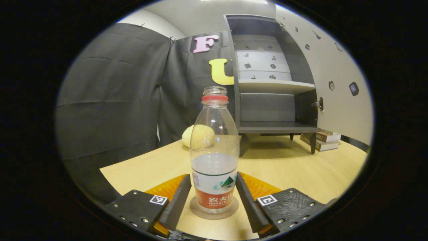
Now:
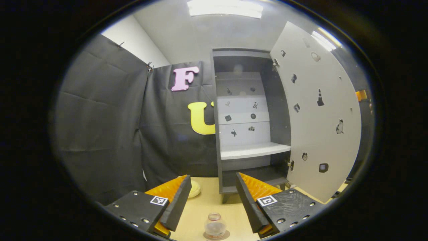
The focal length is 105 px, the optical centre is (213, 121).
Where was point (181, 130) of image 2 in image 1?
[201, 81]
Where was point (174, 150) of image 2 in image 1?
[192, 103]
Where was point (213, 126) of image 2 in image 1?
[233, 77]
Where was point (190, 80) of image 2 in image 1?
[210, 44]
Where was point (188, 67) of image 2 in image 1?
[208, 35]
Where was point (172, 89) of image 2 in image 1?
[194, 51]
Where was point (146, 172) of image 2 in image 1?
[161, 129]
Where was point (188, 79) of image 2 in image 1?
[209, 44]
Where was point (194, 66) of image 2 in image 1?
[214, 35]
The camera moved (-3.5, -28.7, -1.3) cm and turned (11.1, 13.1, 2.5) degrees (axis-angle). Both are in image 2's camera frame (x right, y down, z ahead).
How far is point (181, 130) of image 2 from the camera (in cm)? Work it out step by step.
Same point in image 1: (201, 81)
Lens distortion: too large to triangulate
Depth by eye ≈ 88.9 cm
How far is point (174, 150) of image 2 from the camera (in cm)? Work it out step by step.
Same point in image 1: (192, 103)
Lens distortion: too large to triangulate
Depth by eye ≈ 86.8 cm
